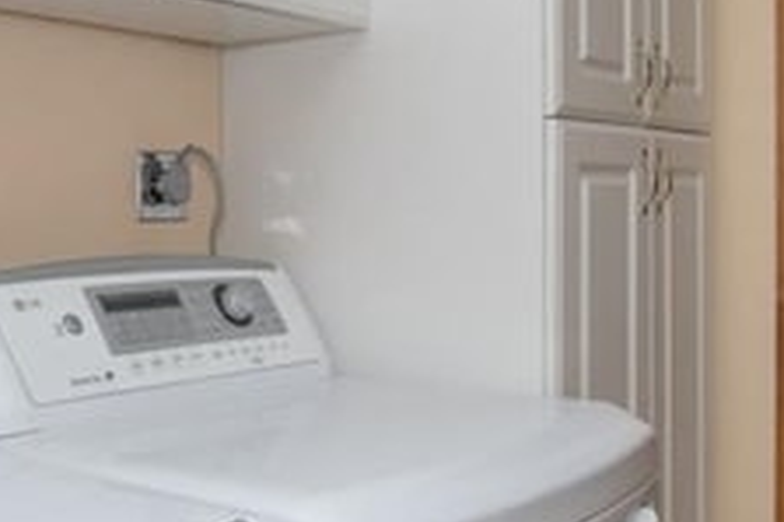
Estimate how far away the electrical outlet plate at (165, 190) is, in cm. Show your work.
Opposite edges: (164, 149), (164, 223)
Actual size ≈ 12.0 cm
Apparent size = 223 - 149 = 74 px
Focal length ≈ 1120 px
Distance = focal length · actual size / apparent size = 1120 · 12.0 / 74 = 181.6 cm
